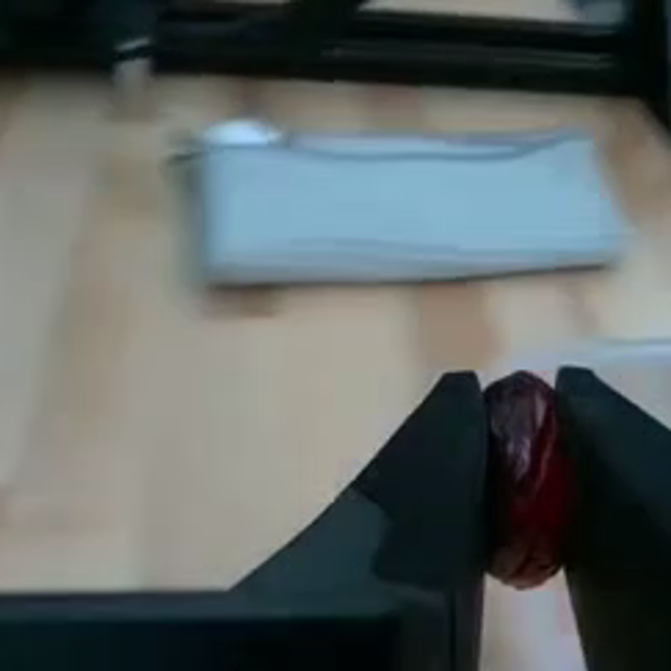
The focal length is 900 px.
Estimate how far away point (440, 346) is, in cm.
35.9
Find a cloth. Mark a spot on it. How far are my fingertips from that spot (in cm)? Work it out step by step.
Where the fingertips would meet: at (515, 413), depth ~ 11.0 cm
Cloth: at (327, 208), depth ~ 39.4 cm
Ahead = object depth - fingertip depth = 39.4 - 11.0 = 28.4 cm
Right of the fingertips ~ -5.6 cm
Down from the fingertips ~ -4.0 cm
Straight-line distance = sqrt(ahead**2 + right**2 + down**2) = sqrt(28.4**2 + (-5.6)**2 + (-4.0)**2) = 29.2 cm
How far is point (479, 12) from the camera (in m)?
0.62
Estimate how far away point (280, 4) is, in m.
0.55
